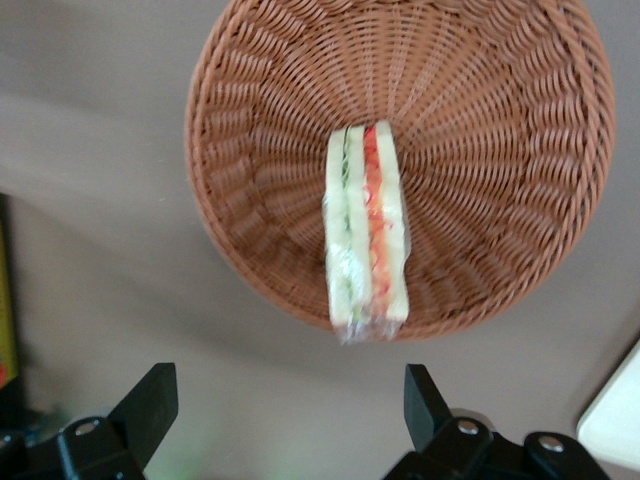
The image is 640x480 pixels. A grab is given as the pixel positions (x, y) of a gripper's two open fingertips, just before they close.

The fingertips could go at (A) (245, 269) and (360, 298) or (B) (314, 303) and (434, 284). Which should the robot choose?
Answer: B

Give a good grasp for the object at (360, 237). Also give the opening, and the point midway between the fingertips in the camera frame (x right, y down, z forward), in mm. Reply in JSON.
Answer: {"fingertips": [[307, 259], [429, 288]], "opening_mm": 81, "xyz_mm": [29, 19, 252]}

